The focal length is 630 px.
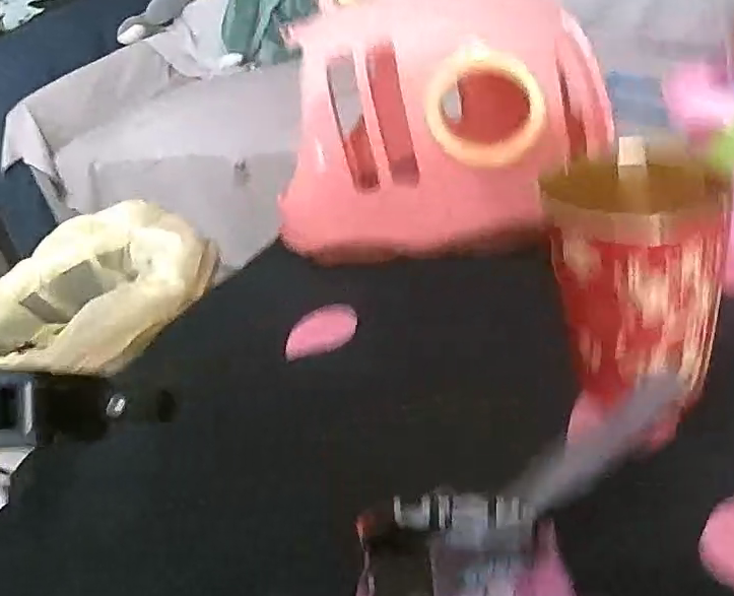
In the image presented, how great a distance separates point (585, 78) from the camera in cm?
30.6

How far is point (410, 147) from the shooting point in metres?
0.317

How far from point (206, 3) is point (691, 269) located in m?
2.075

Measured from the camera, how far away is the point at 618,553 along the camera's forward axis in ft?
0.534

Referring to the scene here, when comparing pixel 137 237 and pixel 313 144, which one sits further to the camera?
pixel 137 237

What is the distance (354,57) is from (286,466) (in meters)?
0.206

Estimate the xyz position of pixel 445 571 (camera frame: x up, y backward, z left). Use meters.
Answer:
(-0.067, -0.143, -0.019)

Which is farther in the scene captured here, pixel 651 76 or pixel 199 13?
pixel 199 13

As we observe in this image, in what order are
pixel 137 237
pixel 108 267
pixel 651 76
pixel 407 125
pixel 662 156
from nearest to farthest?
pixel 662 156, pixel 407 125, pixel 137 237, pixel 108 267, pixel 651 76

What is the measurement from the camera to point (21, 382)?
12.7cm

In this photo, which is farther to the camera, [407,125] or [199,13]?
[199,13]

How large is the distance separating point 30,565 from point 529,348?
242 mm

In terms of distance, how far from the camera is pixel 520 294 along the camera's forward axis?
0.988ft

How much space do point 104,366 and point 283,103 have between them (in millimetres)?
998

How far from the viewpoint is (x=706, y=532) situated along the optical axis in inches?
6.24

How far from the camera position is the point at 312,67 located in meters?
0.319

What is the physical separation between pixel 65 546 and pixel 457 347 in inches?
7.76

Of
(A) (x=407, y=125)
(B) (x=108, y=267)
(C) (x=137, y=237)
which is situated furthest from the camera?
(B) (x=108, y=267)

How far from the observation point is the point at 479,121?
0.988ft

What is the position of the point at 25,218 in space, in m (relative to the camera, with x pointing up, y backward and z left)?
(0.336, -1.948, 1.182)

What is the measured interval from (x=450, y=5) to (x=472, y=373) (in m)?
0.192

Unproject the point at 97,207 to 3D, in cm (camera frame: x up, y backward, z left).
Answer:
(27.6, -159.0, 72.8)

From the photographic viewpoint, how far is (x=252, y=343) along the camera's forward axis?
334 mm
